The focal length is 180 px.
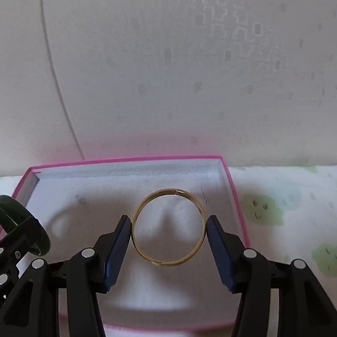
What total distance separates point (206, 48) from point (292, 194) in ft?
0.702

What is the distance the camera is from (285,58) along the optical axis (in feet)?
0.463

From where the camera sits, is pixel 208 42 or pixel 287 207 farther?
pixel 287 207

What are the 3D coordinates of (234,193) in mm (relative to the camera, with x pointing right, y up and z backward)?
(71, -26, -178)

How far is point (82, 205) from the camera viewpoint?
205 millimetres

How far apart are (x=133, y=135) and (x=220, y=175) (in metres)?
0.122

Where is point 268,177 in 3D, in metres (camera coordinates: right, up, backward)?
(0.144, -0.012, -0.228)

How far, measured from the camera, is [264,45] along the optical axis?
0.445 feet

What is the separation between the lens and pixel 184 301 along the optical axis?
0.125 meters

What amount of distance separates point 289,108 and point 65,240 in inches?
12.81

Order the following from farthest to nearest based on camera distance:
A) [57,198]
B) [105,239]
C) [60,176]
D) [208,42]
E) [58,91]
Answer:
[60,176], [57,198], [58,91], [208,42], [105,239]

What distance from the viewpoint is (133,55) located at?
0.152 m

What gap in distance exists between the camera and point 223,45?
14.2 centimetres

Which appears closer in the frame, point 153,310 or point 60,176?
point 153,310

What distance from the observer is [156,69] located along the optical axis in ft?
0.536

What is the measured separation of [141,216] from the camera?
0.193 meters

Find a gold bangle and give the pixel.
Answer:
(139, 210)

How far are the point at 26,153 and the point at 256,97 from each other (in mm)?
353
